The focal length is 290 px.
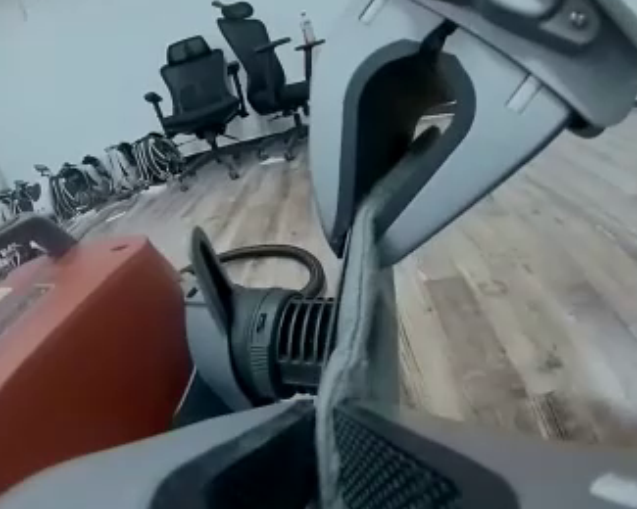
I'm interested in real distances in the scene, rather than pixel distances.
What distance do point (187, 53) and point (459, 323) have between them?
2674 millimetres

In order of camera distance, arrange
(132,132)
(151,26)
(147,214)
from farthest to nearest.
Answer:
(132,132)
(151,26)
(147,214)

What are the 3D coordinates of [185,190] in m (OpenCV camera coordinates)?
(-0.917, -0.443, 1.917)

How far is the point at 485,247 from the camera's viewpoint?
0.769 m

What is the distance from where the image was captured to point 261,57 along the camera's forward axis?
1787 mm

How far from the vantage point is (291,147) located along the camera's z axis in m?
2.086

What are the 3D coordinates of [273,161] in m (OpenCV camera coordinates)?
(-0.315, -0.656, 2.016)

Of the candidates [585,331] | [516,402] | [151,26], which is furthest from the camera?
[151,26]

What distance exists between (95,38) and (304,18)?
6.290ft

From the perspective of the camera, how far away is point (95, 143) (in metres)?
2.463

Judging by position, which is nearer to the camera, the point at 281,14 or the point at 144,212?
the point at 144,212

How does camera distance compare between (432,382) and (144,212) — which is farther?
(144,212)

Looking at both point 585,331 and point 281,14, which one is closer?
point 585,331

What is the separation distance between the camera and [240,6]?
178.9cm

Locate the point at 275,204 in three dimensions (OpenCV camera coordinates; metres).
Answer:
(-0.197, -0.230, 1.335)

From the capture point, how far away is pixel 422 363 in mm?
524

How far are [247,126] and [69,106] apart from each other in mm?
1886

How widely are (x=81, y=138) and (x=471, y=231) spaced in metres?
3.462

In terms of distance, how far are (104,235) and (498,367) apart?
6.498 feet

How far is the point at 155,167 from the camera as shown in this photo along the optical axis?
2.289 meters

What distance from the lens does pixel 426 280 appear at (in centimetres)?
71.2

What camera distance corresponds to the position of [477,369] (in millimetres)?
486

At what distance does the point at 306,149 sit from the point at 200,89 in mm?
1000
